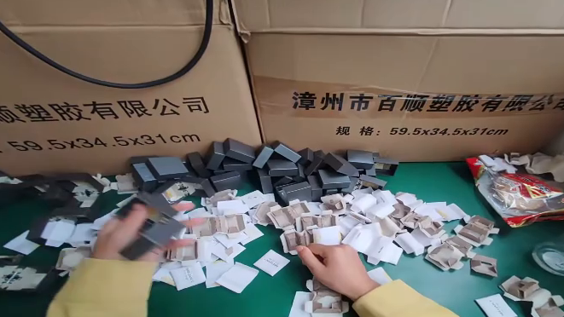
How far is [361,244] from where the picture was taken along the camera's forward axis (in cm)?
39.1

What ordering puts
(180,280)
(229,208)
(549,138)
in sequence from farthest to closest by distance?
(549,138) > (229,208) > (180,280)

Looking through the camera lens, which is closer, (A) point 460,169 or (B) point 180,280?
(B) point 180,280

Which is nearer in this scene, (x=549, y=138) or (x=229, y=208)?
(x=229, y=208)

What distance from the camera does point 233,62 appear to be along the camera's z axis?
42.6cm

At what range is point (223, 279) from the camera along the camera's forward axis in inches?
14.53

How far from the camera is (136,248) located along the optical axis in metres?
0.28

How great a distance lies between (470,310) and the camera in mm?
293

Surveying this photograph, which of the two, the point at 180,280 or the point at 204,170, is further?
the point at 204,170

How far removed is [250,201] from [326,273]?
0.753 feet

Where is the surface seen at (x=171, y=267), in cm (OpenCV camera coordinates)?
(-16.0, 20.9, 38.5)

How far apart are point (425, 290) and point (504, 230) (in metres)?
0.21

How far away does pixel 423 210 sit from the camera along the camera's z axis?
441mm

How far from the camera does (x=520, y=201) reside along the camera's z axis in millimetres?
435

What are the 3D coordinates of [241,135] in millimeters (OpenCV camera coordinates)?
(-68, -49, 532)

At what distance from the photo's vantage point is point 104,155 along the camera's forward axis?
539 millimetres

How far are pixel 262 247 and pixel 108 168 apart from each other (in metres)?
0.36

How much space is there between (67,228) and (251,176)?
311 mm

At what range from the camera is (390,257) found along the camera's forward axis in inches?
14.48

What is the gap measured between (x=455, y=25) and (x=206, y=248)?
0.51 meters

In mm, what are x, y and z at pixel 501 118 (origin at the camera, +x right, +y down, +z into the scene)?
(393, -96, 471)

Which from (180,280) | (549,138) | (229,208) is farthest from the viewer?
(549,138)

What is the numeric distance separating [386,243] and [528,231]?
0.860 ft
